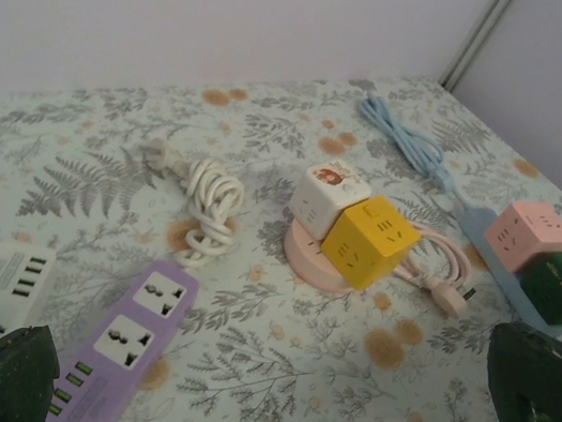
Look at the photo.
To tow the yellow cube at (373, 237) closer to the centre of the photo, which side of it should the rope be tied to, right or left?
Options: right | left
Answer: left
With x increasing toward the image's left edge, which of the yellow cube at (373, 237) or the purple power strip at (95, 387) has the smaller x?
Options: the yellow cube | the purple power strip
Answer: the yellow cube
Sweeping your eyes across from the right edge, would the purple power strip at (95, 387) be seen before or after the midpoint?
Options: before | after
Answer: after
